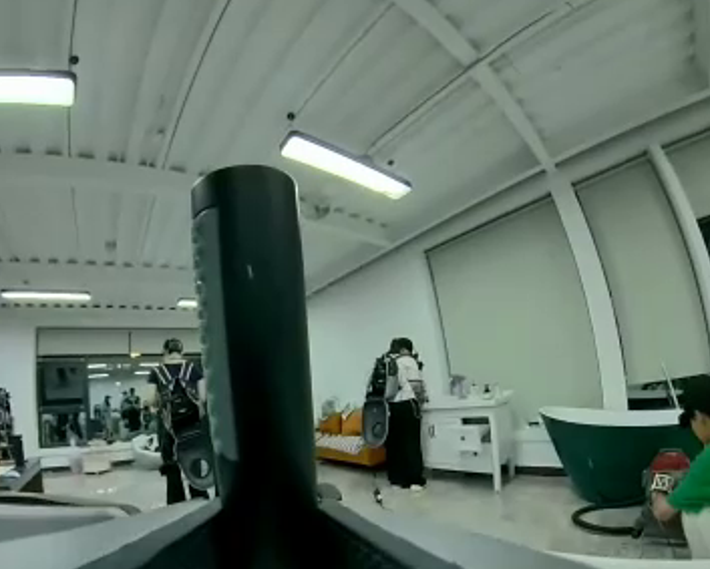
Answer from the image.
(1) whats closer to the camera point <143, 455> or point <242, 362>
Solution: point <242, 362>
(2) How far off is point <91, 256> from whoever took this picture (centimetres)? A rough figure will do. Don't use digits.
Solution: two hundred ninety-four centimetres
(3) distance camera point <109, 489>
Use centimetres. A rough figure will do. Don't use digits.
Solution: two hundred forty-five centimetres
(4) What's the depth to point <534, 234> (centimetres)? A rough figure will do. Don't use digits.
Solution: three hundred ten centimetres
